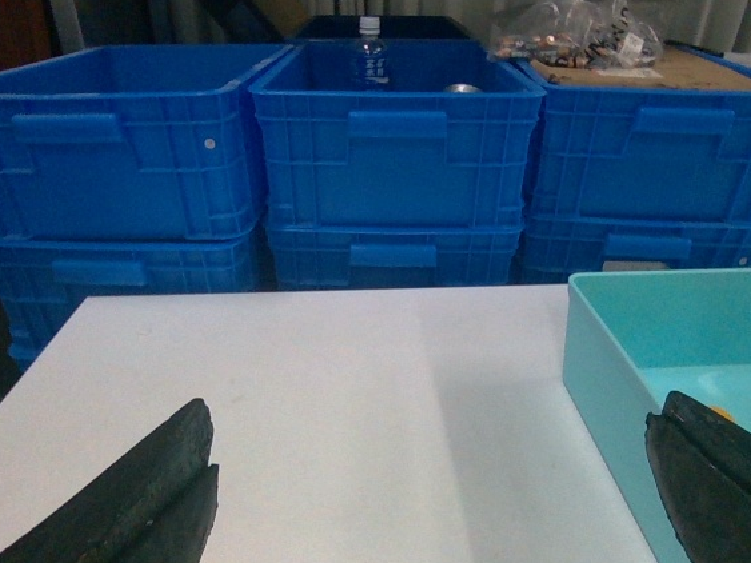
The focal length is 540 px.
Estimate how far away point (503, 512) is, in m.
0.364
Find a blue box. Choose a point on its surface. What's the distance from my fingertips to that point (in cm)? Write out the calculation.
Where the fingertips would meet: at (435, 405), depth ~ 10.0 cm
Blue box: at (316, 258), depth ~ 65.8 cm
Forward = object depth - fingertip depth = 65.8 - 10.0 = 55.8 cm
Right of the fingertips ~ -9.6 cm
Down from the fingertips ~ -5.4 cm
Straight-line distance = sqrt(forward**2 + right**2 + down**2) = sqrt(55.8**2 + (-9.6)**2 + (-5.4)**2) = 56.9 cm
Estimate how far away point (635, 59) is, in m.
0.784
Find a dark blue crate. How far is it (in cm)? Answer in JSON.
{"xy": [622, 154], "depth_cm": 63.4}
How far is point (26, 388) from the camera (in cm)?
47.2
